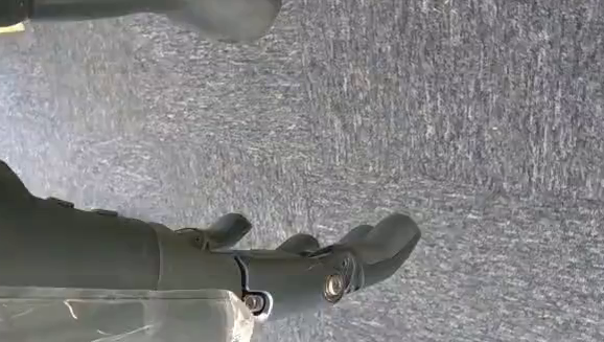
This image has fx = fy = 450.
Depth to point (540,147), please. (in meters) About 0.562 m.
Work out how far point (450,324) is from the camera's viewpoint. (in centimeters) Maybe 72.3 cm.
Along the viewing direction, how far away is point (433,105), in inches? Close to 24.8 in.
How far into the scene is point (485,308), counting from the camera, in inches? It's 26.6 in away.
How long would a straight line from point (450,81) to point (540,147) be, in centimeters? Roughly 14.0 cm.
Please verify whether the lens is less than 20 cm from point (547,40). no
